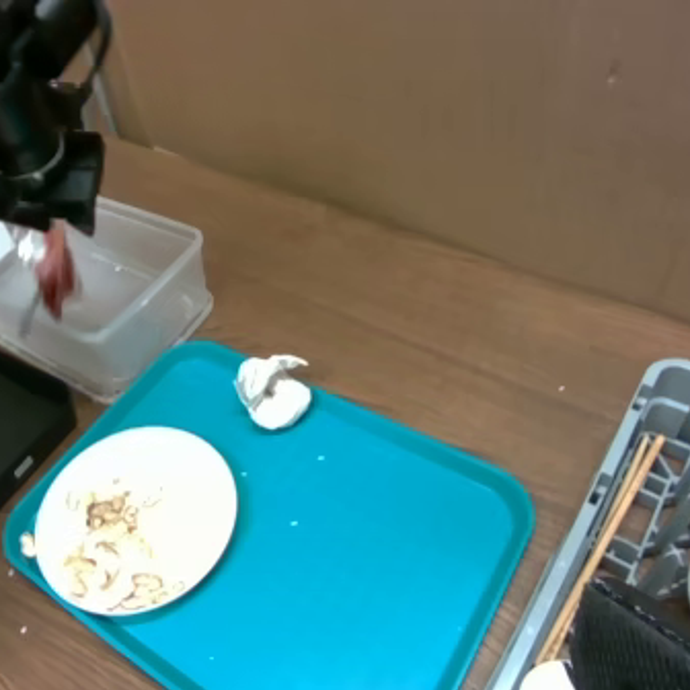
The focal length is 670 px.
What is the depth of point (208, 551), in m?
0.58
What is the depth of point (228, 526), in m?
0.59
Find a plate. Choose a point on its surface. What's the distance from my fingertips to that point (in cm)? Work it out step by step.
Where the fingertips would meet: pixel (253, 611), depth ≈ 9.5 cm
Plate: pixel (140, 504), depth ≈ 62.0 cm
Ahead = object depth - fingertip depth = 62.0 - 9.5 = 52.5 cm
Right of the fingertips ≈ -10.6 cm
Down from the fingertips ≈ 9.3 cm
Total distance = sqrt(ahead^2 + right^2 + down^2) = sqrt(52.5^2 + (-10.6)^2 + 9.3^2) = 54.4 cm
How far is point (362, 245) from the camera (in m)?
0.84
